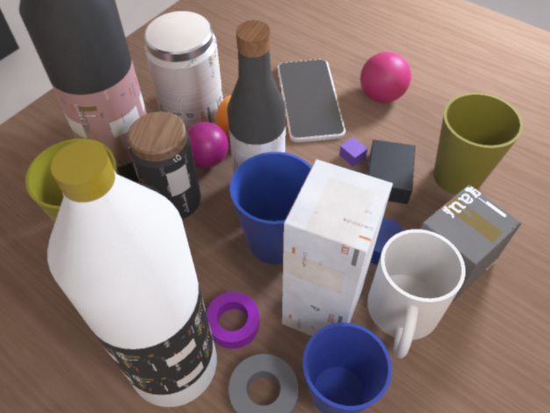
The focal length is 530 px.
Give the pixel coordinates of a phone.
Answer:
(310, 101)

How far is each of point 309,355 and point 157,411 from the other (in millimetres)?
160

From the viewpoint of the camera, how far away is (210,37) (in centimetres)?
62.3

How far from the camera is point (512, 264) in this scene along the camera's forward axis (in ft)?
1.950

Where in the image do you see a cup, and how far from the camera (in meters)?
[345,369], 0.523 meters

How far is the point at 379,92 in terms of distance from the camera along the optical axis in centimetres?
70.0

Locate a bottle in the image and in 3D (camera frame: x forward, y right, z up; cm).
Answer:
(254, 98), at (50.6, -1.9, 10.3)

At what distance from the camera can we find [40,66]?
2.126 m

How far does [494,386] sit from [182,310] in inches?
12.84

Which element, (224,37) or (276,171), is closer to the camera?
(276,171)

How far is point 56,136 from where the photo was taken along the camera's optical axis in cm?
70.8

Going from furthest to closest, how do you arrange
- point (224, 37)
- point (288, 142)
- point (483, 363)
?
point (224, 37), point (288, 142), point (483, 363)

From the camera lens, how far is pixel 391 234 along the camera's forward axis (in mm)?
585

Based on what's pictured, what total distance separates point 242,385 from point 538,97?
55.9 centimetres

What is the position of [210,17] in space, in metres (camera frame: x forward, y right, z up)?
(0.855, -0.105, 0.306)

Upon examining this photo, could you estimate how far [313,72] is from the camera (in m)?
0.765

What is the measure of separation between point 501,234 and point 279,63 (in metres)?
0.415

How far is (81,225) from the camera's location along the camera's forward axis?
29.2 cm

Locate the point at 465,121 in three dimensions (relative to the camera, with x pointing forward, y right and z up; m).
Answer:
(0.633, 0.223, 0.100)

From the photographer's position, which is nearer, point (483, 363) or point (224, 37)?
point (483, 363)
